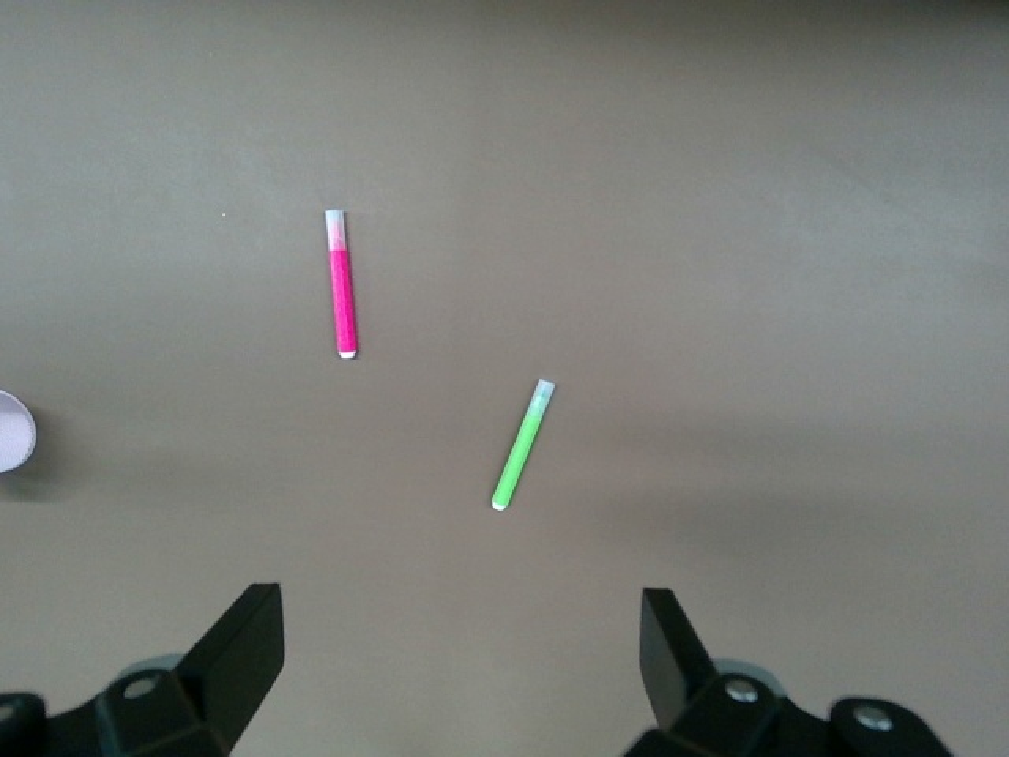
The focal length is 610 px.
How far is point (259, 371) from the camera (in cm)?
57.1
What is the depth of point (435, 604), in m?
0.609
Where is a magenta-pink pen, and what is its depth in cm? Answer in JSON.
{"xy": [341, 283], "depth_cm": 55.2}
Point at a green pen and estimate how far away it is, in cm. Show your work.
Location: (524, 445)
Edge pixels: (497, 510), (548, 381)
Span in pixels = sqrt((548 - 497)^2 + (510 - 381)^2) = 139 px
Physical span: about 13.4 cm
Distance = focal length * physical span / span in pixels = 610 * 13.4 / 139 = 58.8 cm
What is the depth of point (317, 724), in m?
0.630
